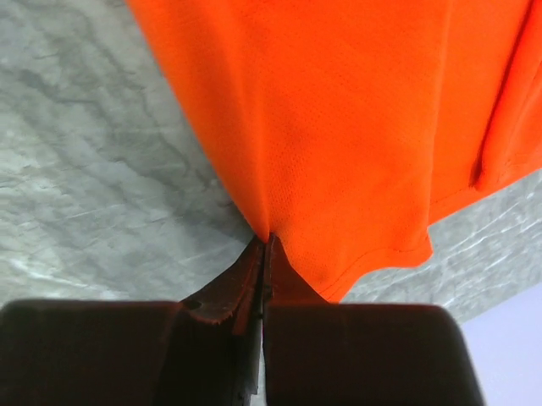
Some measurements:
Question: Please determine whether pixel (425,113) is closer to the camera than pixel (190,44). (Y/N)
Answer: N.

Question: Is pixel (54,168) nearer the camera than pixel (53,274), or is it the reverse?
Answer: Pixel (54,168).

Question: How long would a straight line from pixel (123,23) to pixel (53,274) be?
Answer: 0.092 m.

Question: Between pixel (190,44) and pixel (425,113), what's the distance?
Answer: 0.095 m.

Question: What's the z-distance of pixel (123,23) from the camera?
Answer: 0.081 m.

